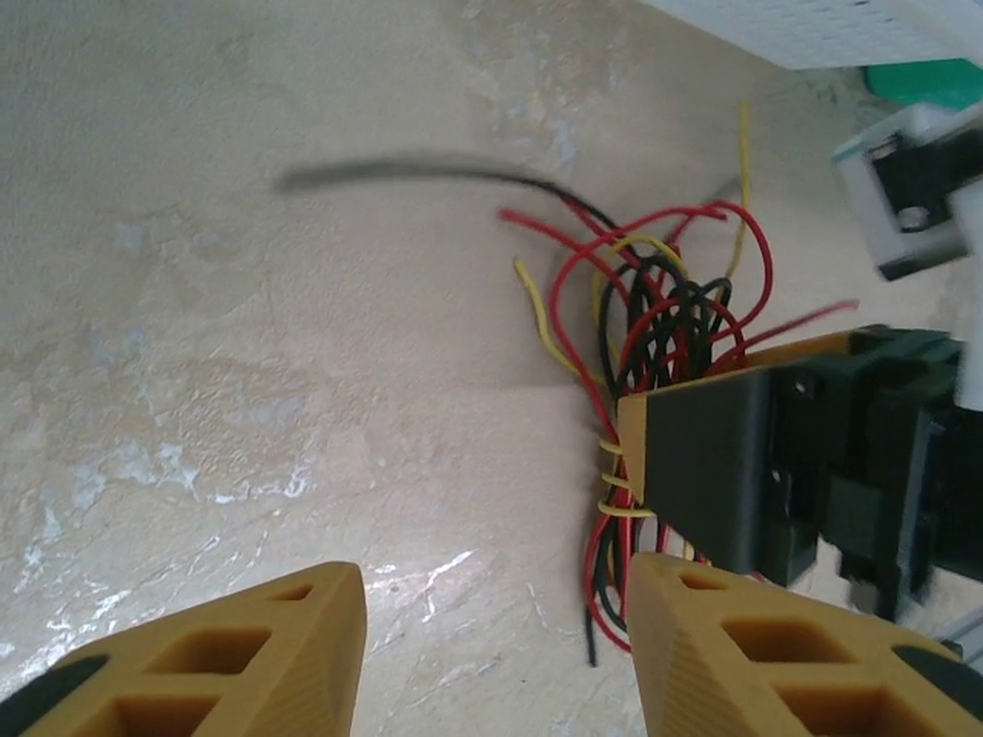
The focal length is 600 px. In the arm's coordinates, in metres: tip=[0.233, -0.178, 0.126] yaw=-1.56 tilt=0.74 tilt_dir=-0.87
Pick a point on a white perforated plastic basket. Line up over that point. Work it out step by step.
White perforated plastic basket: pixel (800, 34)
Spot straight below the gripper: (283, 470)
Gap right in the picture ≈ 0.205 m
Gap up in the picture ≈ 0.176 m
Picture right, in the arm's axes = (cos(yaw), sin(yaw)) = (cos(-1.56), sin(-1.56)) = (0.011, -1.000)
Picture up, in the arm's axes = (-sin(yaw), cos(yaw)) = (1.000, 0.011)
Move = gap right × picture right + gap up × picture up = 0.205 × (0.011, -1.000) + 0.176 × (1.000, 0.011) = (0.178, -0.203) m
Target = tip + move = (0.233, -0.178) + (0.178, -0.203) = (0.411, -0.381) m
Length of the move = √(0.178² + (-0.203)²) = 0.270 m
Lined up before moving (within 0.02 m)? 0.270 ≥ 0.02, so no
